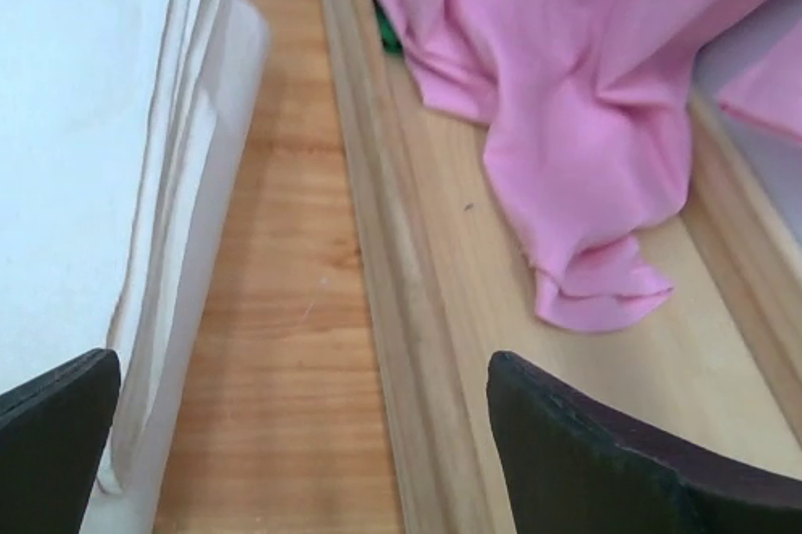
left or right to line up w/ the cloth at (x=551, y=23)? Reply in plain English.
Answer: In this image, the cloth at (x=551, y=23) sits on the gripper's right.
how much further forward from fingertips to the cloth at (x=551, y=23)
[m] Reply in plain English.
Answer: Looking down the gripper's axis, the fingertips are behind the cloth at (x=551, y=23) by 0.324 meters.
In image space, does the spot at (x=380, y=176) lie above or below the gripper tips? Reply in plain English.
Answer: The spot at (x=380, y=176) appears above the gripper tips in the shot.
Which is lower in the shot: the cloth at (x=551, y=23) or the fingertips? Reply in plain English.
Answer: In the shot, the fingertips appear lower than the cloth at (x=551, y=23).
